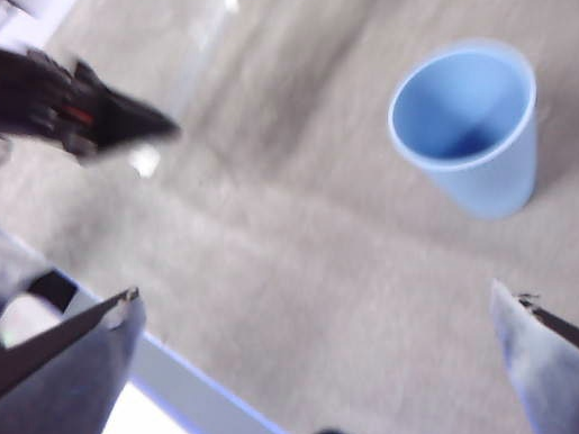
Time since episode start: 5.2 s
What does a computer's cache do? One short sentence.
It keeps frequently used data close at hand for faster access.
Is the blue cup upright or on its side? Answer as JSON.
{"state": "upright"}
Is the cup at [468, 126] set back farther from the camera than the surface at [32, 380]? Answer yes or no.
yes
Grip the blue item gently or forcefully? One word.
Gently
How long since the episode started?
5.2 seconds
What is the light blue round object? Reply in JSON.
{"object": "cup"}
